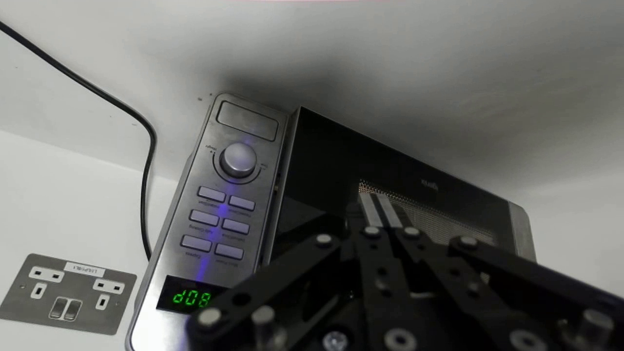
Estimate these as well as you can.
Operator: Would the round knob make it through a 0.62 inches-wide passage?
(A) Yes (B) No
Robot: (B)
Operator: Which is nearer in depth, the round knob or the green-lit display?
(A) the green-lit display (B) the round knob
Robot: (A)
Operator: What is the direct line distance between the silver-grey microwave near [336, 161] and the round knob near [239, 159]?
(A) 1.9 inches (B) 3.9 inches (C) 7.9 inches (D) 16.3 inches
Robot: (B)
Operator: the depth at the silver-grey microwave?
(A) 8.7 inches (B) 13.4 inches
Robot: (B)
